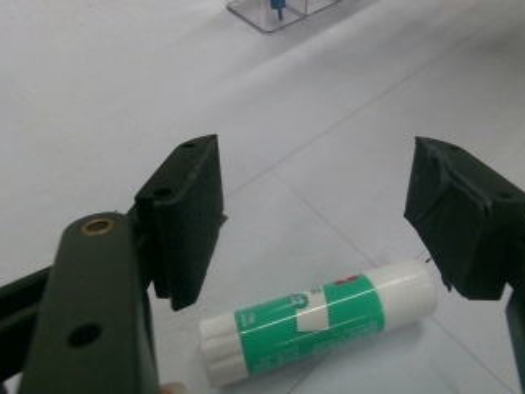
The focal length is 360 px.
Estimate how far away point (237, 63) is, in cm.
26.4
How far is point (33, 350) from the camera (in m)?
0.051
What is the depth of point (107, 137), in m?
0.216
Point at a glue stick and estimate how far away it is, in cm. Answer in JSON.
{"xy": [256, 339], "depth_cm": 13.2}
